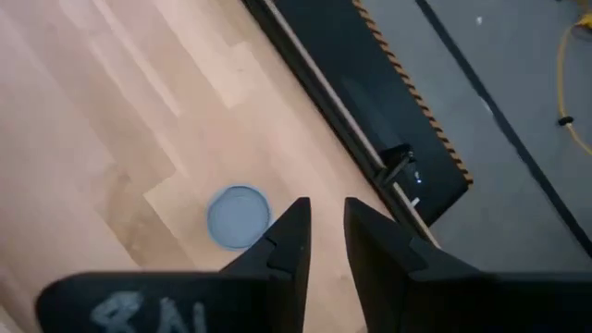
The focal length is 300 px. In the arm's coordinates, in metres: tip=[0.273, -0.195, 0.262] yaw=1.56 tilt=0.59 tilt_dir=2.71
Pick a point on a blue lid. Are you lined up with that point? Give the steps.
Blue lid: at (239, 216)
Going straight down, the gripper lands at: (245, 218)
Error right in the picture ≈ -0.015 m
Error up in the picture ≈ 0.002 m
Picture right, in the arm's axes = (cos(yaw), sin(yaw)) = (cos(1.56), sin(1.56)) = (0.011, 1.000)
Picture up, in the arm's axes = (-sin(yaw), cos(yaw)) = (-1.000, 0.011)
Move = error right · picture right + error up · picture up = -0.015 · (0.011, 1.000) + 0.002 · (-1.000, 0.011) = (-0.002, -0.015) m
Goal = tip + move = (0.273, -0.195) + (-0.002, -0.015) = (0.271, -0.210) m
Distance to move = √((-0.002)² + (-0.015)²) = 0.015 m
Lined up (within 0.02 m)? 0.015 < 0.02, so yes
